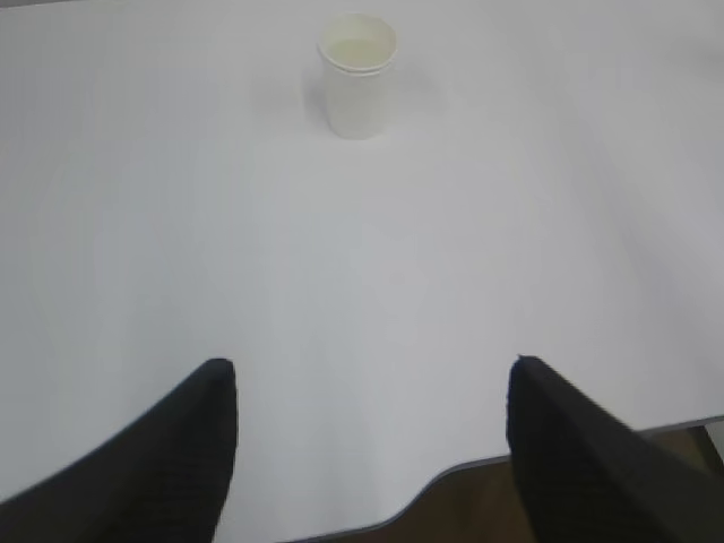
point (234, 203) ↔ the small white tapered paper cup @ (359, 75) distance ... 145 mm.
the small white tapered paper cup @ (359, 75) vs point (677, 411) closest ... Point (677, 411).
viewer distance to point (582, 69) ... 560 mm.
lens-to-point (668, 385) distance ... 374 mm.
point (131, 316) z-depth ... 403 mm.
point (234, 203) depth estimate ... 464 mm.
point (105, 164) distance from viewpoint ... 487 mm.
